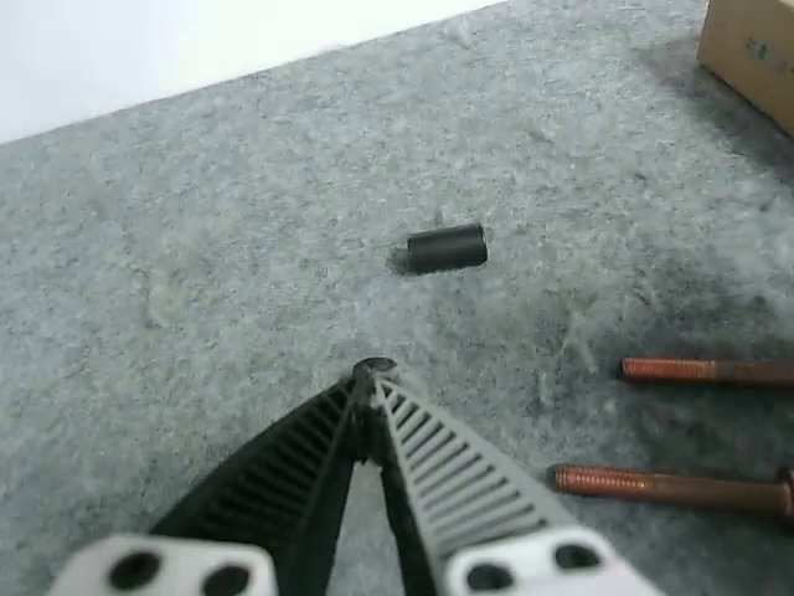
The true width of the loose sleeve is 1.8 centimeters.
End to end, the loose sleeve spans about 3.5 centimeters.
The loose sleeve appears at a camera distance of 24.5 centimeters.
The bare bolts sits 19.4 centimeters from the camera.
